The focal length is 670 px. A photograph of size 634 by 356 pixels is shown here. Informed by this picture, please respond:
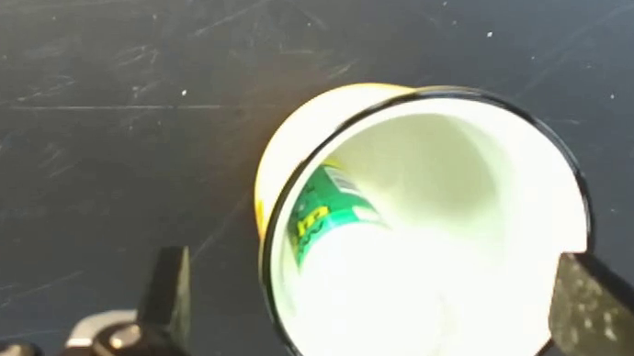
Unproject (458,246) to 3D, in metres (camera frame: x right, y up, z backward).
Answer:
(0.052, -0.026, -0.256)

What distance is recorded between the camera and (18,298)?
0.263 meters

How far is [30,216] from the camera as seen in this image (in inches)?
10.09

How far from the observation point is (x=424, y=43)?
10.54 inches

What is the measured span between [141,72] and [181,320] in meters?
0.140

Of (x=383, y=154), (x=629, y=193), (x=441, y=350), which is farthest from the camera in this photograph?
(x=629, y=193)

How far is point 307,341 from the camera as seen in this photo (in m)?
0.193

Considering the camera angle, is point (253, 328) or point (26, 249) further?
point (253, 328)

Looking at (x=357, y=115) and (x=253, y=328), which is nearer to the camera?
(x=357, y=115)

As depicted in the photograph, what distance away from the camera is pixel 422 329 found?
0.202 meters

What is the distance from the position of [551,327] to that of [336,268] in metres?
0.054

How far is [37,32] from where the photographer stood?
242 millimetres

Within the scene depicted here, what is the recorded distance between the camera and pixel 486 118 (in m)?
0.192

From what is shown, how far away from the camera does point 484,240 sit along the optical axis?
9.35 inches

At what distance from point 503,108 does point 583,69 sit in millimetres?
113

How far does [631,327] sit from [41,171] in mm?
207

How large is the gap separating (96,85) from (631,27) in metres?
0.209

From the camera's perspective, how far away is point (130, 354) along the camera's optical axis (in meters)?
0.106

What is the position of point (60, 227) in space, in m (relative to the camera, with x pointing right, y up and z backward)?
(-0.102, -0.020, -0.259)

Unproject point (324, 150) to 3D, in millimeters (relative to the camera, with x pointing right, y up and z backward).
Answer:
(2, 7, -182)

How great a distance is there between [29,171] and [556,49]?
0.693 feet

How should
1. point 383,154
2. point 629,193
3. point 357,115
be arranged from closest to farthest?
point 357,115, point 383,154, point 629,193

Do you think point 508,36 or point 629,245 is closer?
point 508,36
